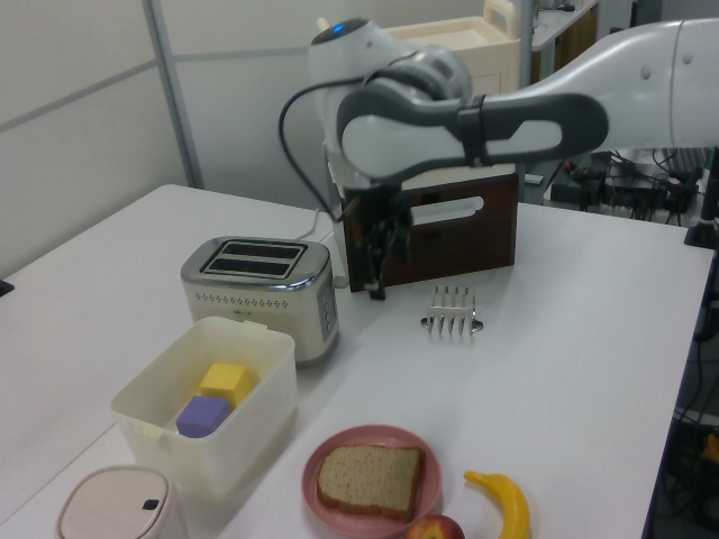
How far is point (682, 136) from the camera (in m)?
0.589
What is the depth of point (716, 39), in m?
0.552
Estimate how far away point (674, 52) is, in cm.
56.4
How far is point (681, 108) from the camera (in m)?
0.569
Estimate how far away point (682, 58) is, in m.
0.560
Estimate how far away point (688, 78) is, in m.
0.558
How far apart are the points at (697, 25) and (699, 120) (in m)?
0.079
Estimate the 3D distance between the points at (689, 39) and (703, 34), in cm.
1.1
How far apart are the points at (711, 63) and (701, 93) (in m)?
0.024
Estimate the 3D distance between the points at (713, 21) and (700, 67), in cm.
4.7
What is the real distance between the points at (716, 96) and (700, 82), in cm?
1.6
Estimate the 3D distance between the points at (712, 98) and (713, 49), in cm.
3.8
